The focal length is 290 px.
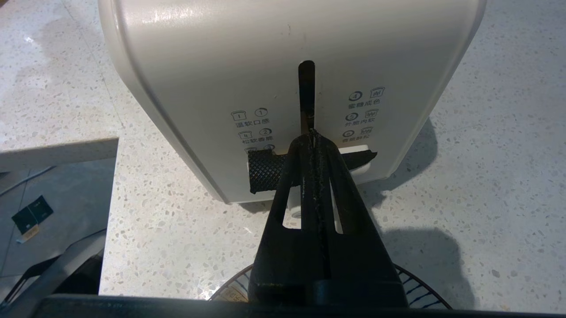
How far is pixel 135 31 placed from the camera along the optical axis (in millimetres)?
84

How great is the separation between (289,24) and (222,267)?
18.7 centimetres

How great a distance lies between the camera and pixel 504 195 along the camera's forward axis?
22.5 cm

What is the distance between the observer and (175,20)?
0.272 ft

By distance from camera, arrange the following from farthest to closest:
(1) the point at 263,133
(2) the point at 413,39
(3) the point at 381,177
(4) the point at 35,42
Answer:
1. (4) the point at 35,42
2. (3) the point at 381,177
3. (1) the point at 263,133
4. (2) the point at 413,39

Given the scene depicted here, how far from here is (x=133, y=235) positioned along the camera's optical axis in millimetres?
228

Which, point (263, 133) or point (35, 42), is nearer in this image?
point (263, 133)

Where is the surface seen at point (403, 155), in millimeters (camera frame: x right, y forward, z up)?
(71, 169, 3)

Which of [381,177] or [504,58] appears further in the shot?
[504,58]

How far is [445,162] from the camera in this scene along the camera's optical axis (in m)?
0.238

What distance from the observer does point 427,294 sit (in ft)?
0.582

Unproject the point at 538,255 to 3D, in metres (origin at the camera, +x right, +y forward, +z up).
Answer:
(0.189, 0.208, -0.071)

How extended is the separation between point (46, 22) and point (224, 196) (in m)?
0.320

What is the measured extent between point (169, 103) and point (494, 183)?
25.1cm

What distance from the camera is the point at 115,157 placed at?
0.942 ft

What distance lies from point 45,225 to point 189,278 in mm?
1247

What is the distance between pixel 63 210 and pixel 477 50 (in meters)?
1.397

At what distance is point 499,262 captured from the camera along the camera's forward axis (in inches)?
8.16

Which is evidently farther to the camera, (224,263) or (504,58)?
(504,58)

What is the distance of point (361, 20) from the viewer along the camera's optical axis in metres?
0.084

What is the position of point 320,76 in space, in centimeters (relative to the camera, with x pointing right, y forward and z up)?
(1.3, 9.9, 2.9)

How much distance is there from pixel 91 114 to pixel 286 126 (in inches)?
9.50

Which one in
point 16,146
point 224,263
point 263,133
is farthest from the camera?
point 16,146
